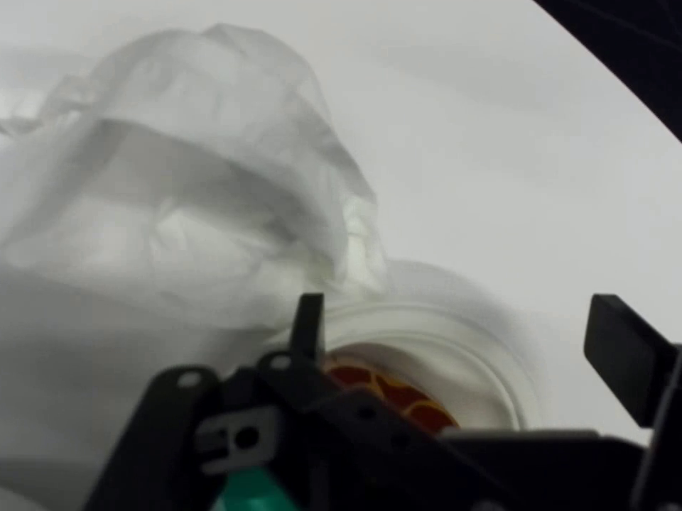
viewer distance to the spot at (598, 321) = 15.4 centimeters
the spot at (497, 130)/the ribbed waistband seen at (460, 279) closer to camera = not in the image
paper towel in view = yep
